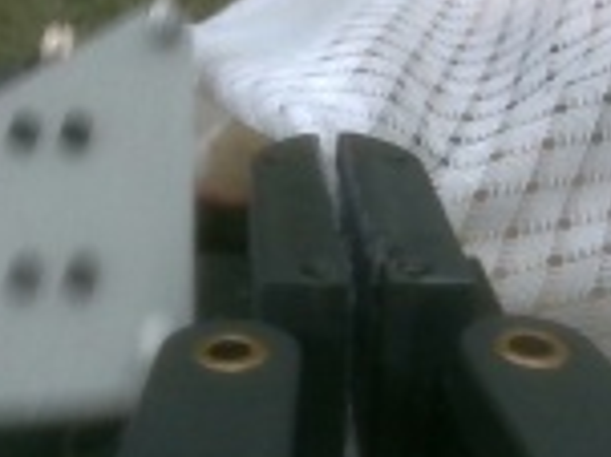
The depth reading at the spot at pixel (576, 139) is 127mm.
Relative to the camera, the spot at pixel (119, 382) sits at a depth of 104mm.
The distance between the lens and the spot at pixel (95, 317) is 106mm.
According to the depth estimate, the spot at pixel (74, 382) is 103mm from the camera.
